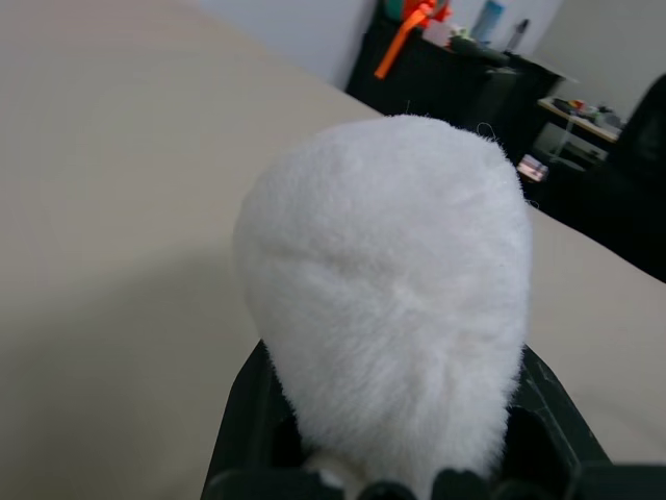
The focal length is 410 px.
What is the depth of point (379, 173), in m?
0.07
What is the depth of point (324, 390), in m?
0.06
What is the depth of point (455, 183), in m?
0.07
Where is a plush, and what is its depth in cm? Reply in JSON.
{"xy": [390, 293], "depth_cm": 6.1}
